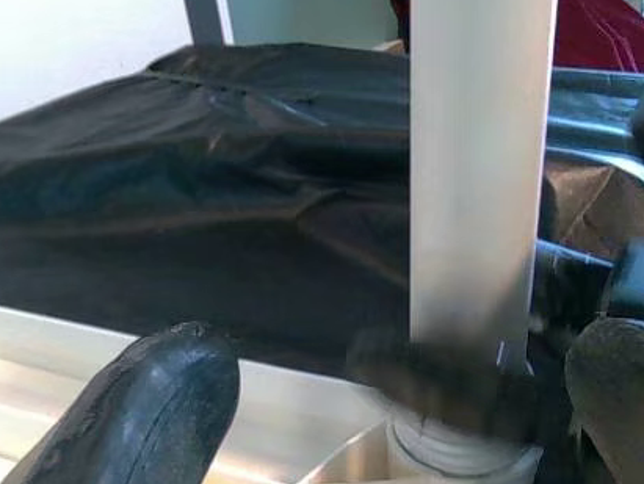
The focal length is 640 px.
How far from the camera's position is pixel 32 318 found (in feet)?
0.877

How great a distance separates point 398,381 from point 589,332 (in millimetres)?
110

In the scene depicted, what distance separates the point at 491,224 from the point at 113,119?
50.2 cm

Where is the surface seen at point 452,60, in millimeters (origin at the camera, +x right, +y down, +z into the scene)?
(34, -47, 169)

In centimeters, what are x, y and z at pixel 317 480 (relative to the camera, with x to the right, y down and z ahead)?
(-0.1, 7.3, 19.3)

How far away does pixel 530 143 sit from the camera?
0.177 meters

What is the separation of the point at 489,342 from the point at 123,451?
0.496 feet

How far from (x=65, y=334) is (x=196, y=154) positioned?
0.614 feet

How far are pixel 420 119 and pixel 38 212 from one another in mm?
289

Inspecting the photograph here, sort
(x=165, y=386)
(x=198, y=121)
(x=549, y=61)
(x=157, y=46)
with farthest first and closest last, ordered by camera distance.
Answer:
1. (x=157, y=46)
2. (x=198, y=121)
3. (x=549, y=61)
4. (x=165, y=386)

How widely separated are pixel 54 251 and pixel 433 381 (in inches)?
10.32

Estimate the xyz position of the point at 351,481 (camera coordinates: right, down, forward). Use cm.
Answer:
(1.0, 7.7, 20.1)

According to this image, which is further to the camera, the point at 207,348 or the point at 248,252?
the point at 248,252

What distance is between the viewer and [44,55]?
70.6 centimetres

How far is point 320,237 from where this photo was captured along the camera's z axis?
0.374m

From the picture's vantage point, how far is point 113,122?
60.5 cm

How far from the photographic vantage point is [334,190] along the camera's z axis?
413 millimetres

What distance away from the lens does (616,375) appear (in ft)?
0.268

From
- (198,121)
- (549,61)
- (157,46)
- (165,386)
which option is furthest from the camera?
(157,46)

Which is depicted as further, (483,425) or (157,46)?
(157,46)

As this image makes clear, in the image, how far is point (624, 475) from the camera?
0.282 ft

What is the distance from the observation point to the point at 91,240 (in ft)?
1.244

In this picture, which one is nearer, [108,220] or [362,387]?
[362,387]
